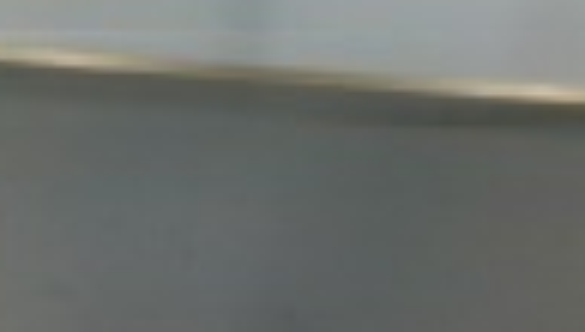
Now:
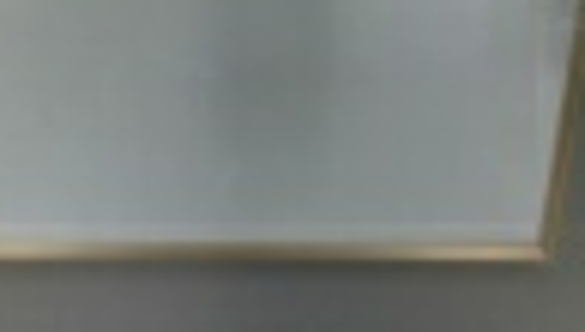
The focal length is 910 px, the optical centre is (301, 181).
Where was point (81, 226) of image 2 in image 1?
[368, 64]
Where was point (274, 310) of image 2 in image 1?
[533, 166]
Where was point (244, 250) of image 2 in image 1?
[522, 98]
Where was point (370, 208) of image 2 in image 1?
out of view
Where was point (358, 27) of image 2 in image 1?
out of view
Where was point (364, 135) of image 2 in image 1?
out of view
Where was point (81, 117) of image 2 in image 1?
out of view
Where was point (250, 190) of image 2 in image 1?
[541, 35]
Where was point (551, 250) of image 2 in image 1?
out of view
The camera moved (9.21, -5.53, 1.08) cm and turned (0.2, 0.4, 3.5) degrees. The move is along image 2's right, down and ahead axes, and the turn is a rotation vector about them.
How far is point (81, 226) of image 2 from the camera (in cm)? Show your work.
Match in image 1: (368, 64)
Lens distortion: small
Corrected for the turn = (368, 64) rotated by (-0.2, -0.4, -3.5) degrees = (354, 64)
Shift in x = 354 - 81 = 273 px
Pixels from centre = 354 - 301 = 53 px
Depth = (focal length * move right - pixels from centre * move ahead) / shift = (910 * 9.21 - 53 * 1.08) / 273 = (8381.1 - 57.24) / 273 = 8323.86 / 273 = 30.5 cm
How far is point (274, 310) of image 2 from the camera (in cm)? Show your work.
Match in image 1: (533, 166)
Lens distortion: small
Corrected for the turn = (533, 166) rotated by (-0.2, -0.4, -3.5) degrees = (525, 155)
Shift in x = 525 - 274 = 251 px
Pixels from centre = 525 - 301 = 224 px
Depth = (focal length * move right - pixels from centre * move ahead) / shift = (910 * 9.21 - 224 * 1.08) / 251 = (8381.1 - 241.92) / 251 = 8139.18 / 251 = 32.4 cm
